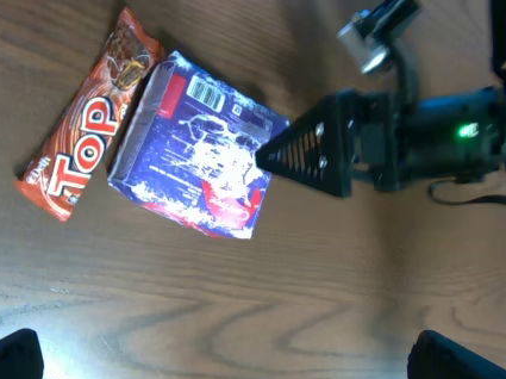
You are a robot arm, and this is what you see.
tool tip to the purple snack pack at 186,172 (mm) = 232
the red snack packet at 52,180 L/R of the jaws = left
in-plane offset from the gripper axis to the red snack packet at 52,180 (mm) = left 134, down 36
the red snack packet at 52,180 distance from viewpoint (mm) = 301
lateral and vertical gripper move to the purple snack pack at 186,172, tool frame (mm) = left 31, down 35
